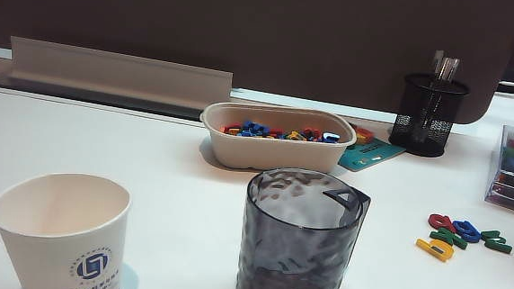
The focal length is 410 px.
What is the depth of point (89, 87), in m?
0.662
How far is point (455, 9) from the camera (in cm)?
59.3
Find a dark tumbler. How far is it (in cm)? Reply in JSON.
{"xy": [305, 215], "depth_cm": 31.1}
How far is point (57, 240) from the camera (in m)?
0.216
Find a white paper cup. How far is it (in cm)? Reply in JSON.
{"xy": [59, 222], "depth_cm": 27.8}
